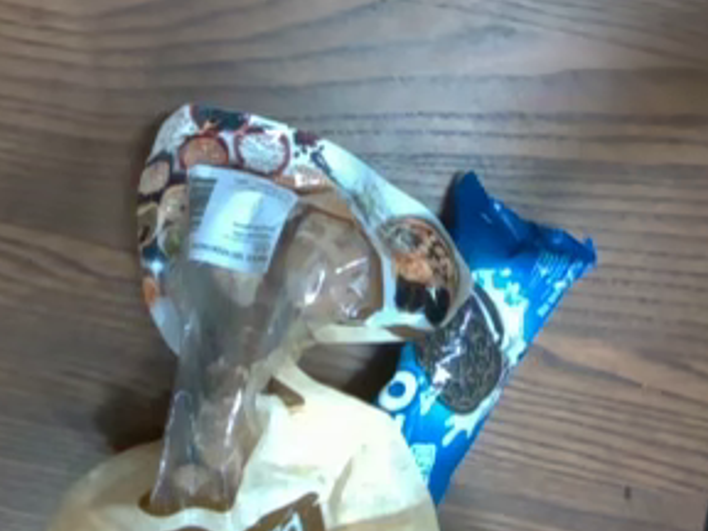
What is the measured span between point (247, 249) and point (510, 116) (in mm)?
126

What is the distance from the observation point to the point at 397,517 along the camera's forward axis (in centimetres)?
29.9

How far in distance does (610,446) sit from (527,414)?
0.039 metres

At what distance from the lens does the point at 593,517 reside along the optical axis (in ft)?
1.182

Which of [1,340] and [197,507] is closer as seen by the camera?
[197,507]

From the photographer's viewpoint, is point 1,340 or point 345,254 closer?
point 345,254

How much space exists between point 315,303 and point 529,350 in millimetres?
108

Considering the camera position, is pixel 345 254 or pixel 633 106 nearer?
pixel 345 254

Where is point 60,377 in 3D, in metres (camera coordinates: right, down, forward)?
(-0.122, 0.046, 0.324)

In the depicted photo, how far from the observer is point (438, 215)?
333 millimetres

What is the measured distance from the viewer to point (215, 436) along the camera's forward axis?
0.918 ft

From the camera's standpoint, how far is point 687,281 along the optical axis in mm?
350

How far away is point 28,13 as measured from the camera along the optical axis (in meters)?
0.302

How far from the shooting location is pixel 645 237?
345 mm

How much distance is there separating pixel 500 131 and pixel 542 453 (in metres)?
0.138

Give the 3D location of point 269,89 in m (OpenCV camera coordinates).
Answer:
(-0.035, -0.071, 0.318)

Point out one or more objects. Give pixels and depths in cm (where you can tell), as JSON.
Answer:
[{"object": "brown-and-clear packet", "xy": [232, 389]}, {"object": "blue packet", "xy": [487, 330], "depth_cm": 30.5}]

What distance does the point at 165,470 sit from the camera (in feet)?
0.928
